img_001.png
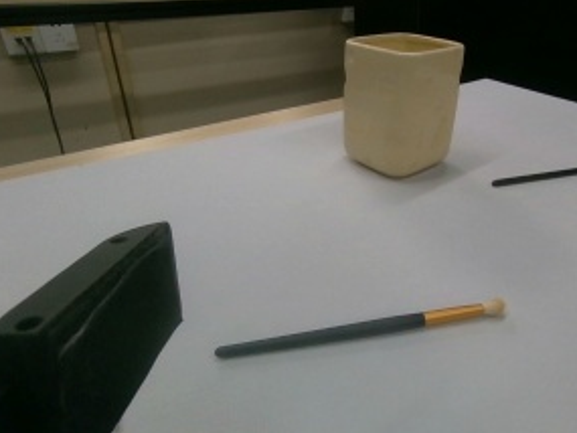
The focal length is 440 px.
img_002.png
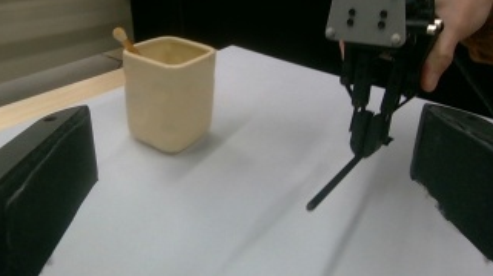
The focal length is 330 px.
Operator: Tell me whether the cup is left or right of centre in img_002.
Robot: Left.
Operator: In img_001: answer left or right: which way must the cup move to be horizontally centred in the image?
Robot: Left.
